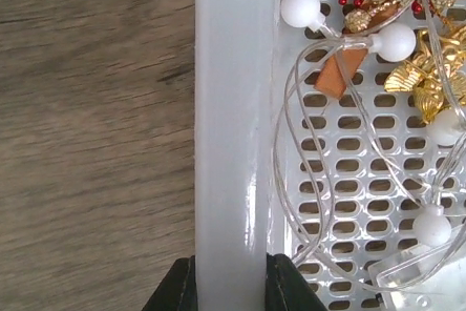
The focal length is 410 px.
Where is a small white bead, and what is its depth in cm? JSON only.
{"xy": [300, 5], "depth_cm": 16.1}
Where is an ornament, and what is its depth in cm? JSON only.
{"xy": [417, 77], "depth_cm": 17.5}
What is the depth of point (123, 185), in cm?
17.7
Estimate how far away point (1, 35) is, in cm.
16.3
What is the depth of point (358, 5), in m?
0.172
